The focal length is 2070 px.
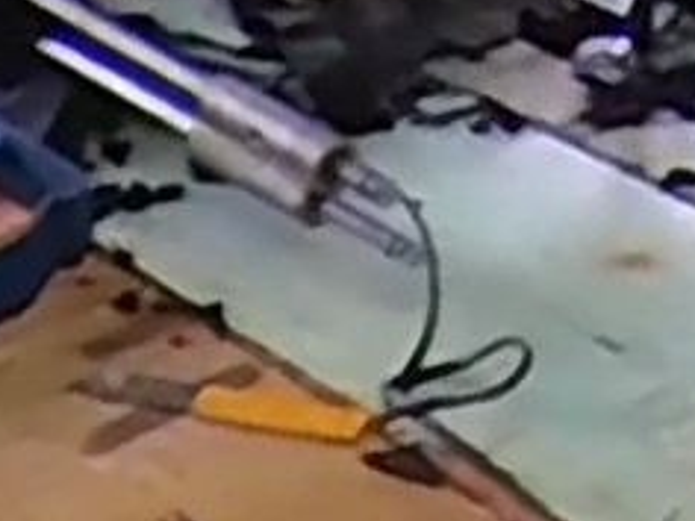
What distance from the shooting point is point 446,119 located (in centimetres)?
94.9

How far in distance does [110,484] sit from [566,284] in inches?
7.86

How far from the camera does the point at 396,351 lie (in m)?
0.788

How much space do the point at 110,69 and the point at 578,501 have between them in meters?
0.291

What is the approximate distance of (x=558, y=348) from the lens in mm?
803

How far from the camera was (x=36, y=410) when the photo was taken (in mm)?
779

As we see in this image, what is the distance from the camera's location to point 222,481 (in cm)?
73.8

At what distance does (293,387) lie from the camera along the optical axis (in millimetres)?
789

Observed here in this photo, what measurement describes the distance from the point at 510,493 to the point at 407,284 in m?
0.110

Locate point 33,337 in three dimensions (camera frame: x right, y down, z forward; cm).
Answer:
(-12.0, 3.0, 81.7)

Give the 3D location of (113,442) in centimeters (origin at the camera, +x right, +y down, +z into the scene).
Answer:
(-8.4, 6.6, 75.7)

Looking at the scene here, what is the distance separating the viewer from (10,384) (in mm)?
791

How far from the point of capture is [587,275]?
2.706 feet

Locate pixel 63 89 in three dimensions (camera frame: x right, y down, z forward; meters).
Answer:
(-0.121, -0.073, 0.913)

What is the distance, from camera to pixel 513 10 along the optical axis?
101.6 cm
